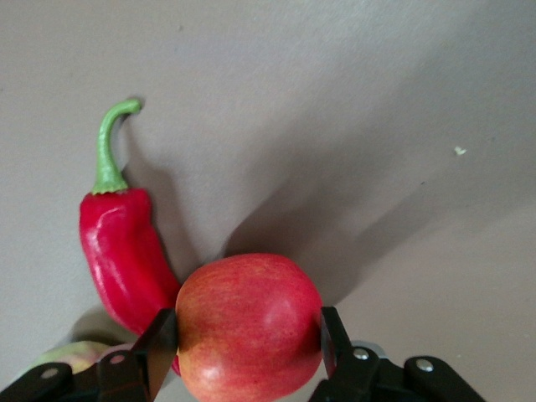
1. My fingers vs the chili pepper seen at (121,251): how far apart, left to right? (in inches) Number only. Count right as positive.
-2.5
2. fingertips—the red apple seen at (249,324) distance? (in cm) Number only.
2.7
